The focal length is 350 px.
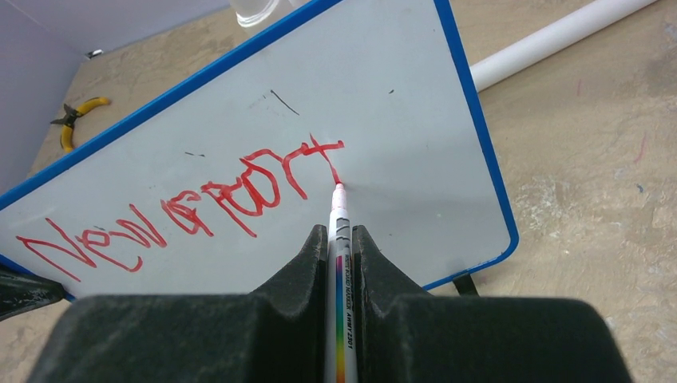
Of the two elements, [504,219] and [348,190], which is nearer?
[348,190]

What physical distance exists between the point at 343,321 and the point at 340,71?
0.373 ft

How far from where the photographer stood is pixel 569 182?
276mm

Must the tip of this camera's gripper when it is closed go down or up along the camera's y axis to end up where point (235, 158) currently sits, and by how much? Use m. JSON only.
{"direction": "up", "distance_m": 0.047}

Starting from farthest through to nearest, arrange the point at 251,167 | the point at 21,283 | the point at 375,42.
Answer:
the point at 21,283 > the point at 251,167 > the point at 375,42

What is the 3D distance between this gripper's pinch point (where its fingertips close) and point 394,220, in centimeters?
8.0

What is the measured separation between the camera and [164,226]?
210 millimetres

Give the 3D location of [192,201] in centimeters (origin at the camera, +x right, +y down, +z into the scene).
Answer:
(-8.9, 0.3, 20.2)

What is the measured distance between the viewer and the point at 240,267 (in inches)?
9.31

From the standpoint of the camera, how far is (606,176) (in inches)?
10.53

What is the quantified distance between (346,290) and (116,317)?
0.08m

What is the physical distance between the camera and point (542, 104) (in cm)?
31.0

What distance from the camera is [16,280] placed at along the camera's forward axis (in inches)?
8.52

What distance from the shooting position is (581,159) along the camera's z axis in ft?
0.92

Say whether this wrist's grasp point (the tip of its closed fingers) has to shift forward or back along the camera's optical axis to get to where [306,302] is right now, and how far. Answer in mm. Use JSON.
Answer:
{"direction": "back", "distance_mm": 78}

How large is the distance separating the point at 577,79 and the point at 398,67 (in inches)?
9.28

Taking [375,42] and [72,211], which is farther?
[72,211]

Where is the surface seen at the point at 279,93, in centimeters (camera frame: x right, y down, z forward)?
(-3.2, -5.0, 16.7)

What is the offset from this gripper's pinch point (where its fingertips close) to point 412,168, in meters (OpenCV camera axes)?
(0.040, -0.042, 0.049)

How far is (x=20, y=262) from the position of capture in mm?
219

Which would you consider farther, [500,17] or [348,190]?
[500,17]

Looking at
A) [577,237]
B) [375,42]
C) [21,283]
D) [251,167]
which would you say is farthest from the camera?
[577,237]

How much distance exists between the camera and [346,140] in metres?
0.18

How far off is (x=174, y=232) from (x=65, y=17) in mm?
758

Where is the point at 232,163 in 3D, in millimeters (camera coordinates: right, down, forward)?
(-61, -18, 188)

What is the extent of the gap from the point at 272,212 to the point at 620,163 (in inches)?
10.52

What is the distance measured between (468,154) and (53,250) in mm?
260
